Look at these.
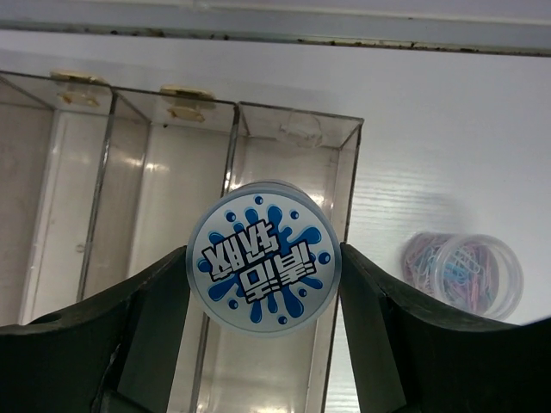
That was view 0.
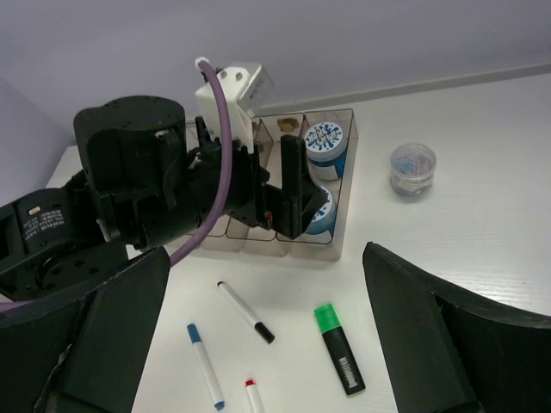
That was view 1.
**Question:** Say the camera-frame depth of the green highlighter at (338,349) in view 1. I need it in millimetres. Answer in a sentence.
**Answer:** In camera coordinates, the green highlighter at (338,349) in view 1 has a depth of 404 mm.

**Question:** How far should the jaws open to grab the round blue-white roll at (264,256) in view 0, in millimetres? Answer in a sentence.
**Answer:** A gripper closing on the round blue-white roll at (264,256) in view 0 needs an opening of about 63 mm.

